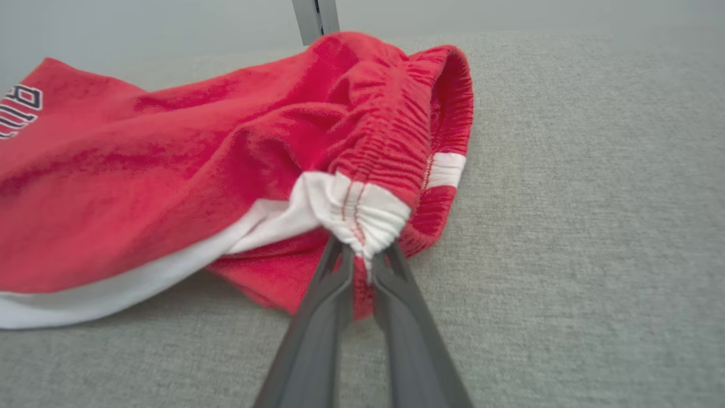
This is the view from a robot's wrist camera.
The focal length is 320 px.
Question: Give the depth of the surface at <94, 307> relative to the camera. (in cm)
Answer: 11.9 centimeters

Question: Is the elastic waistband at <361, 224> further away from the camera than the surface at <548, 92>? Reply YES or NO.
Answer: NO

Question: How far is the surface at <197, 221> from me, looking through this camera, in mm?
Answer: 105 millimeters

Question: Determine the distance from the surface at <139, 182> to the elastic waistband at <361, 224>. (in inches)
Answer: 3.3 inches

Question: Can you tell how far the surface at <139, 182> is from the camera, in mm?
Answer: 111 millimeters

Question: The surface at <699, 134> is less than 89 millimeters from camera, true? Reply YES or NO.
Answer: NO

